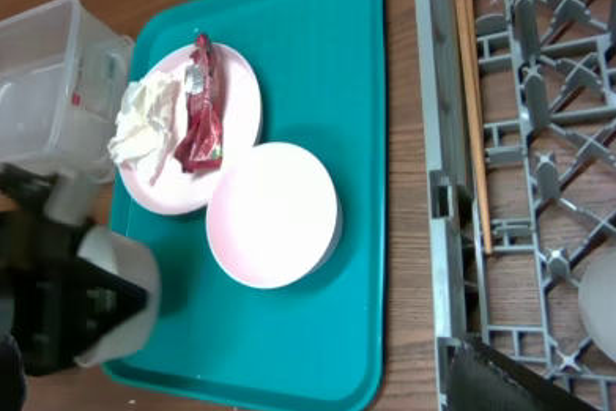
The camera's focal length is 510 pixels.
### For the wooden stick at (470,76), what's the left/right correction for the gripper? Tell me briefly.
7 in right, roughly.

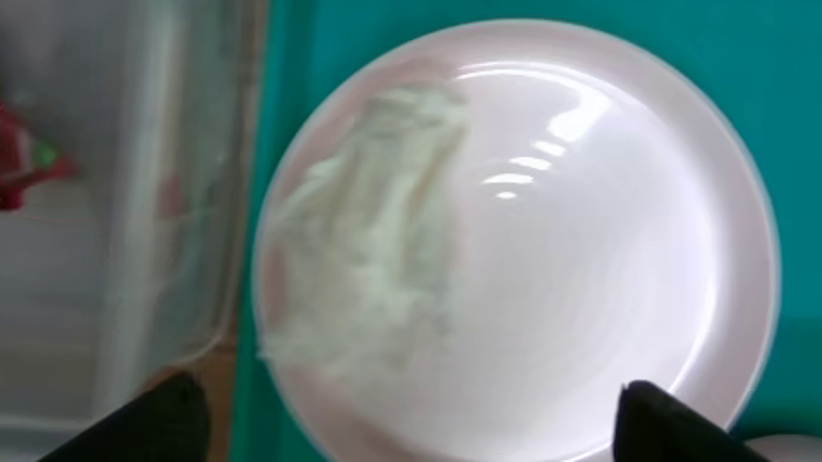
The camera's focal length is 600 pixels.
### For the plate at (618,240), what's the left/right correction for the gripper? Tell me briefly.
3 in right, roughly.

